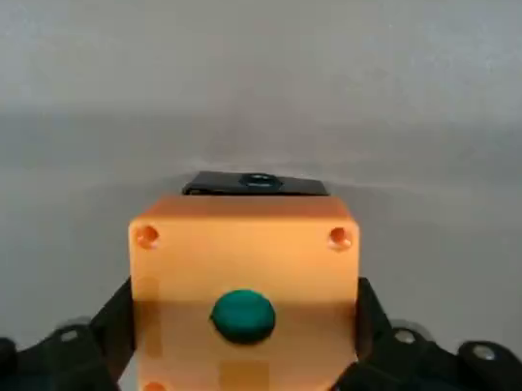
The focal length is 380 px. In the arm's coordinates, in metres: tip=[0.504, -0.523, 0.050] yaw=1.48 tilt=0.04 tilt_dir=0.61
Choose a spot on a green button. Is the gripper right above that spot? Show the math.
Green button: pixel (242, 316)
Where the gripper would land: (251, 285)
Error right in the picture ≈ -0.001 m
Error up in the picture ≈ 0.004 m
Picture right, in the arm's axes = (cos(yaw), sin(yaw)) = (cos(1.48), sin(1.48)) = (0.091, 0.996)
Picture up, in the arm's axes = (-sin(yaw), cos(yaw)) = (-0.996, 0.091)
Move = error right * picture right + error up * picture up = -0.001 * (0.091, 0.996) + 0.004 * (-0.996, 0.091) = (-0.004, -0.001) m
New position = tip + move = (0.504, -0.523) + (-0.004, -0.001) = (0.500, -0.524) m
Length of the move = sqrt((-0.004)^2 + (-0.001)^2) = 0.004 m
Lined up (within 0.02 m)? 0.004 < 0.02, so yes
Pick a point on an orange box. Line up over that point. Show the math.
Orange box: pixel (193, 265)
Where the gripper would land: (251, 285)
Error right in the picture ≈ -0.017 m
Error up in the picture ≈ 0.022 m
Picture right, in the arm's axes = (cos(yaw), sin(yaw)) = (cos(1.48), sin(1.48)) = (0.091, 0.996)
Picture up, in the arm's axes = (-sin(yaw), cos(yaw)) = (-0.996, 0.091)
Move = error right * picture right + error up * picture up = -0.017 * (0.091, 0.996) + 0.022 * (-0.996, 0.091) = (-0.023, -0.015) m
New position = tip + move = (0.504, -0.523) + (-0.023, -0.015) = (0.481, -0.538) m
Length of the move = sqrt((-0.023)^2 + (-0.015)^2) = 0.027 m
Lined up already (within 0.02 m)? 0.027 >= 0.02, so no
